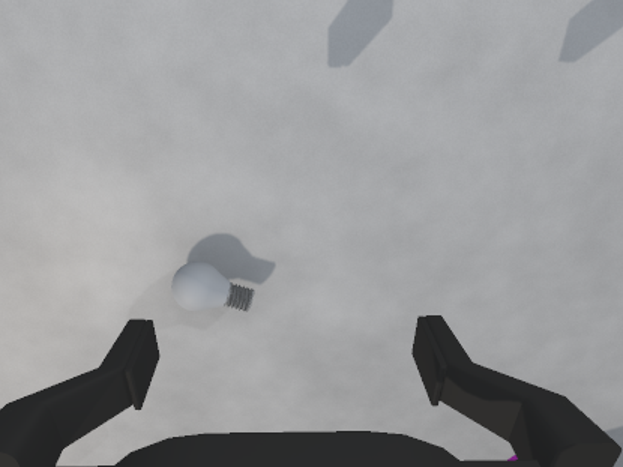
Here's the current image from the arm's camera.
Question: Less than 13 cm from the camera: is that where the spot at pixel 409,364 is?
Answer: no

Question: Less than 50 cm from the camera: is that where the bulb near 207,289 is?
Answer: yes

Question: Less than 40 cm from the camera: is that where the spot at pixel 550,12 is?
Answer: yes

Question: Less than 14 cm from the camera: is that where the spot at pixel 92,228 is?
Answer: no

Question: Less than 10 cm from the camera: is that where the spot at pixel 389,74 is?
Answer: no

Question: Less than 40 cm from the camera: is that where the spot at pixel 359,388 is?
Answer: yes

